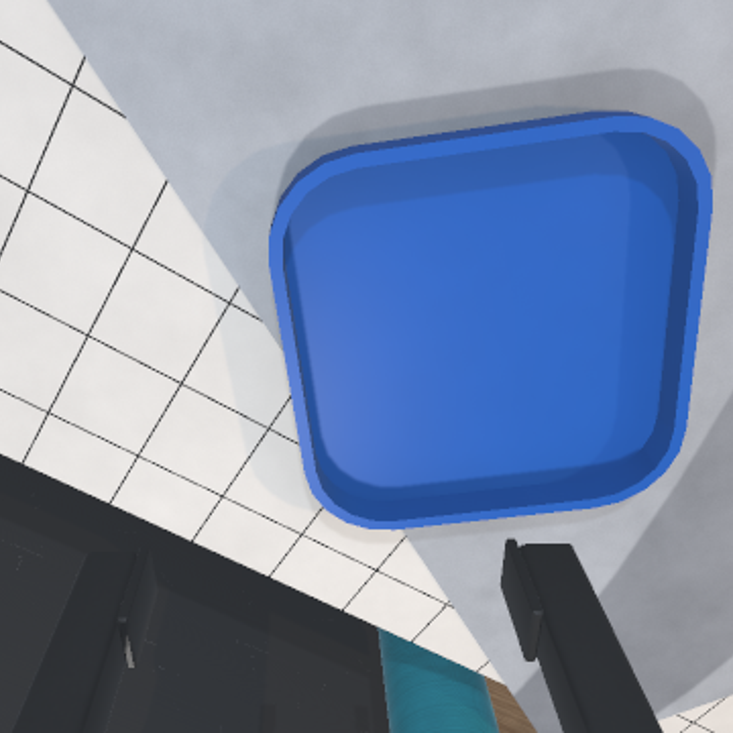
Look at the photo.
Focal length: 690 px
How far left/right must the TCP travel to sit in line with the tray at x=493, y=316? Tell me briefly.
Answer:
It's 9.2 centimeters to the right.
up or down in the cam view to aim at the point at x=664, y=3
Tell me briefly.
Answer:
The gripper should go up.
is the point at x=664, y=3 on the gripper's right side
Answer:
yes
Measured only along the gripper's pointing direction, how far away from the fingertips is the tray? Tell me briefly.
Answer:
Around 23.7 centimeters forward.
From the fingertips, how far forward (along the gripper axis) is the point at x=664, y=3? Tell me briefly.
Answer:
Around 24.2 centimeters forward.
